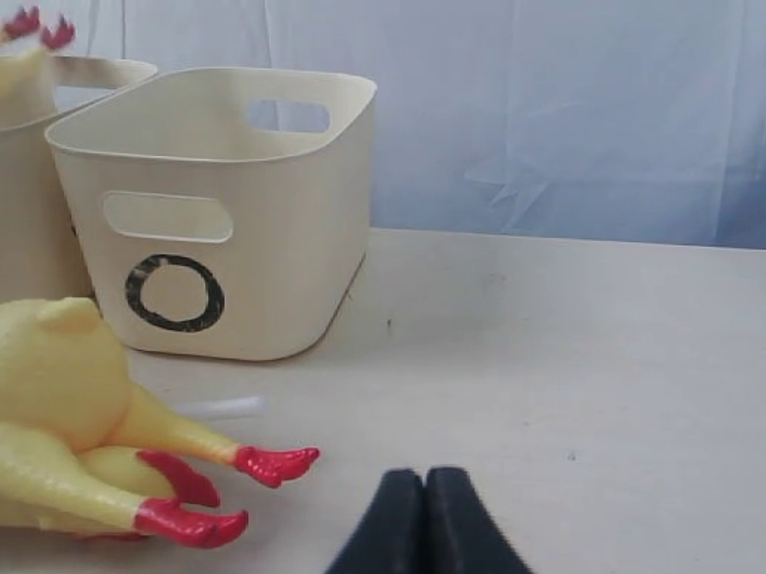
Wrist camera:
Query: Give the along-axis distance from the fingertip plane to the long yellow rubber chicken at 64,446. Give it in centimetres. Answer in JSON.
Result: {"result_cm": 17.9}
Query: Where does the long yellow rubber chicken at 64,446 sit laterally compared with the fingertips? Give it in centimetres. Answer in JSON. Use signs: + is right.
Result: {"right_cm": -15.2}
